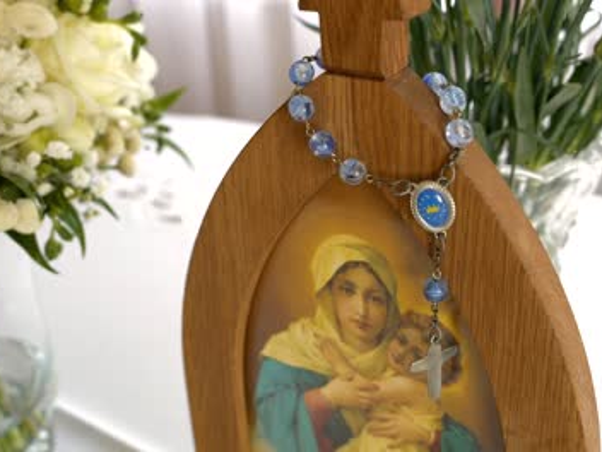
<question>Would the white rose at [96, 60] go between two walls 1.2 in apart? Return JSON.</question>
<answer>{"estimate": false}</answer>
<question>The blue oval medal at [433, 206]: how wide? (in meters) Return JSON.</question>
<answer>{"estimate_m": 0.015}</answer>
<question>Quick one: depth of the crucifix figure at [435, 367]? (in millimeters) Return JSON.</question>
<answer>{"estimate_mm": 481}</answer>
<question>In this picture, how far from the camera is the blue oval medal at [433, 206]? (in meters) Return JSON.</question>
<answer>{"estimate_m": 0.453}</answer>
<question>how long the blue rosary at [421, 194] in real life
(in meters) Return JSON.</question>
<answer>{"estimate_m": 0.133}</answer>
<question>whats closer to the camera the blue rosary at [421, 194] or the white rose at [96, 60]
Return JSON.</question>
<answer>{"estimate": "blue rosary"}</answer>
